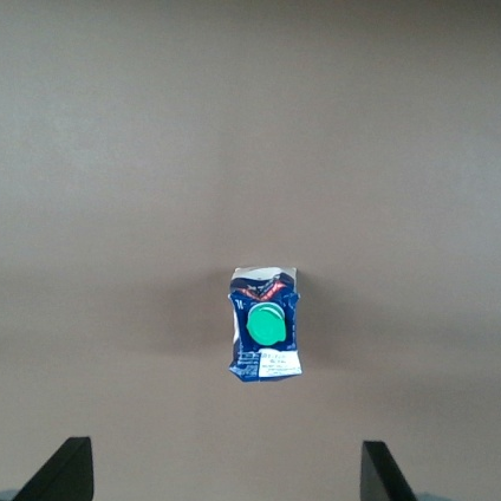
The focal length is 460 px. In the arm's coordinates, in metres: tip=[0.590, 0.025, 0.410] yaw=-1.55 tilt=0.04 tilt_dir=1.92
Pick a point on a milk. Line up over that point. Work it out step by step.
Milk: pixel (266, 325)
Where the gripper would land: (256, 320)
Offset right in the image ≈ 0.009 m
Offset up in the image ≈ -0.004 m
Image right, in the arm's axes = (cos(yaw), sin(yaw)) = (cos(-1.55), sin(-1.55)) = (0.021, -1.000)
Image up, in the arm's axes = (-sin(yaw), cos(yaw)) = (1.000, 0.021)
Move = offset right × image right + offset up × image up = 0.009 × (0.021, -1.000) + (-0.004) × (1.000, 0.021) = (-0.004, -0.009) m
Target = tip + move = (0.590, 0.025) + (-0.004, -0.009) = (0.586, 0.016) m
Distance to move = √((-0.004)² + (-0.009)²) = 0.010 m
Lined up before moving (within 0.02 m)? 0.010 < 0.02, so yes
